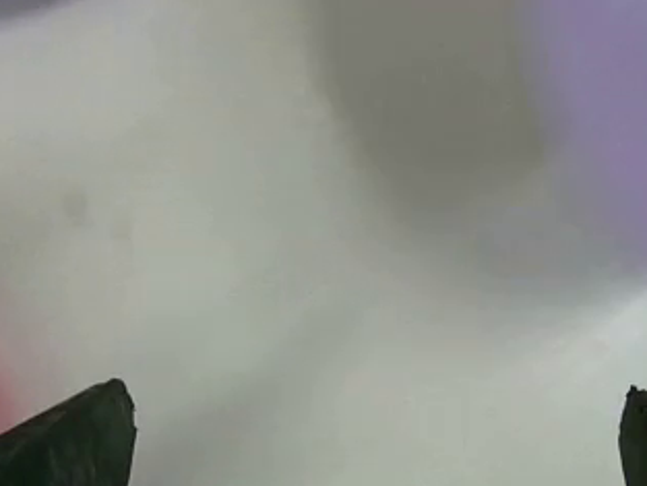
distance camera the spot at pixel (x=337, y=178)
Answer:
The camera is 306 mm from the spot at pixel (x=337, y=178).
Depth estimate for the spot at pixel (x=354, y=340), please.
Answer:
The depth is 313 mm.
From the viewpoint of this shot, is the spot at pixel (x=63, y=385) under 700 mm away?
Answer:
yes
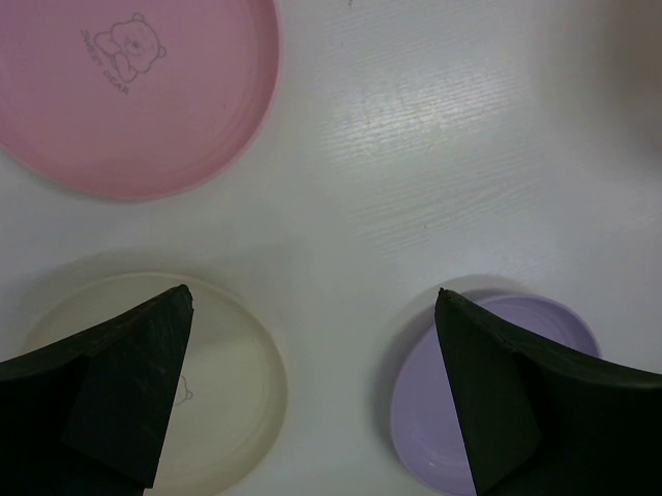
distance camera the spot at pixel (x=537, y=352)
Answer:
The camera is 86 mm from the spot at pixel (x=537, y=352).
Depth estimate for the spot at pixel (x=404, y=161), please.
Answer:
The depth is 310 mm.
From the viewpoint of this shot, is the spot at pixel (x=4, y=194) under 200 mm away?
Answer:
no
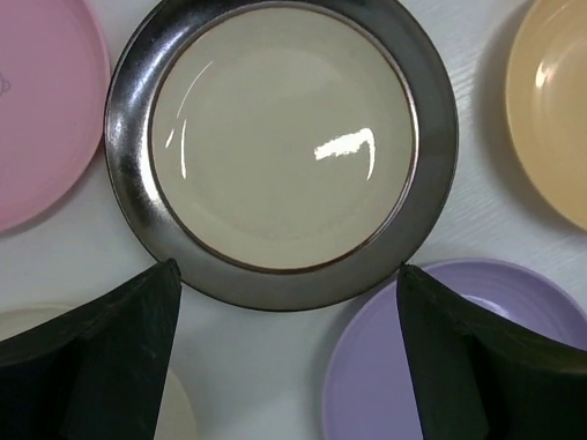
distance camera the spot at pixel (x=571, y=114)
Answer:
The camera is 310 mm from the spot at pixel (x=571, y=114).
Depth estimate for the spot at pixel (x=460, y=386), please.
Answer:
The depth is 88 mm.
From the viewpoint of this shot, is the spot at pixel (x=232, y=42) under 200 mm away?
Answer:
no
